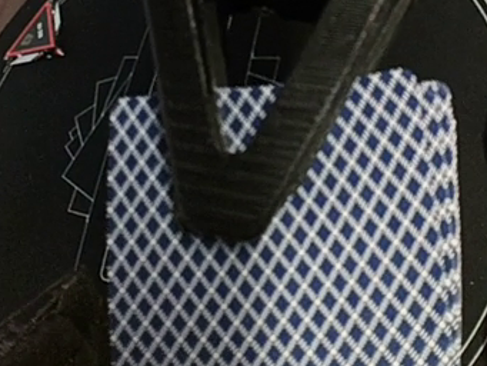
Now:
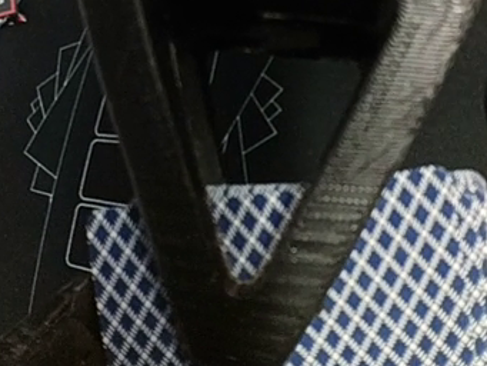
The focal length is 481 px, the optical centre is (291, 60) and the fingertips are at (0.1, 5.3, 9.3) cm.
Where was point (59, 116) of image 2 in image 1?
[96, 144]
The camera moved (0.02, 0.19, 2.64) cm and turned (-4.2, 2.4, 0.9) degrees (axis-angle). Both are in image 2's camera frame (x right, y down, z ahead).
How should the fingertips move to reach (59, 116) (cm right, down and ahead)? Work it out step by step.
Same point in image 1: (96, 144)
Lens distortion: too large to triangulate
Depth by eye ≈ 25.7 cm
Right of the camera ≈ -13.5 cm
Down from the camera ≈ 3.3 cm
From the fingertips = (right, down, depth) - fingertips = (-13.5, 3.3, 25.7) - (0.1, 5.3, 9.3) = (-13.6, -2.0, 16.4) cm
Between the fingers? no
